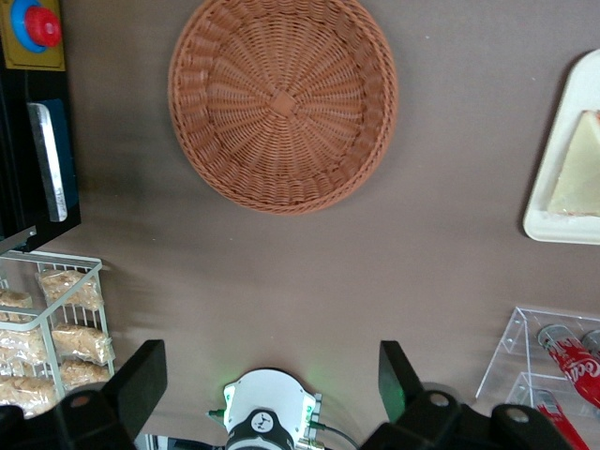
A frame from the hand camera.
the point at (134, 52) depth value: 0.494 meters.
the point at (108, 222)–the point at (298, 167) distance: 0.341 meters.
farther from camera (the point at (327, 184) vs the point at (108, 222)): The point at (108, 222).
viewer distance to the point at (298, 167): 0.533 meters.
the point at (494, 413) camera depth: 0.098 meters.
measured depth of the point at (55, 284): 0.615 meters.
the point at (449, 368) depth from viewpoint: 0.686 meters.
